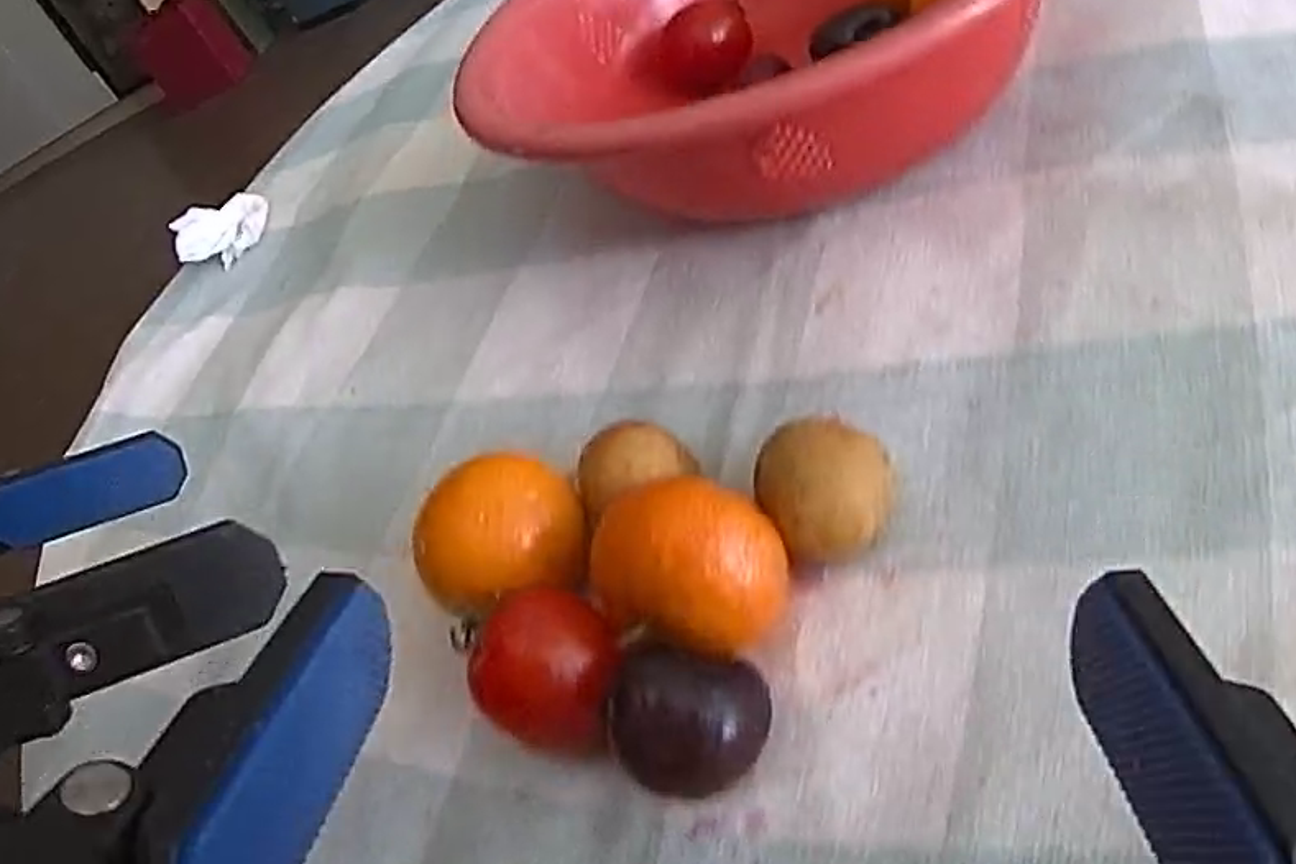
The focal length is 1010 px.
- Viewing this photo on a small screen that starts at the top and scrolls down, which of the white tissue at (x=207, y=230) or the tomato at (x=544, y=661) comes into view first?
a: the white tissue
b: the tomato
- a
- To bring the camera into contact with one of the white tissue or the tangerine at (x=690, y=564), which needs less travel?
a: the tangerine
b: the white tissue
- a
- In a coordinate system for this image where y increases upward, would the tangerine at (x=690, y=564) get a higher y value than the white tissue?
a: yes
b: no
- b
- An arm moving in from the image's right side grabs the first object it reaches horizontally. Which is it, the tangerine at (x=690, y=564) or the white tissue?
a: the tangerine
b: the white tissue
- a
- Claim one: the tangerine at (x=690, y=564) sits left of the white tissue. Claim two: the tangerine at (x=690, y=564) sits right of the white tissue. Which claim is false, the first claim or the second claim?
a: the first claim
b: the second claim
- a
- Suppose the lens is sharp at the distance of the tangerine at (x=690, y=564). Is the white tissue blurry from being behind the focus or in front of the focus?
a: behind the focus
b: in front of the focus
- a
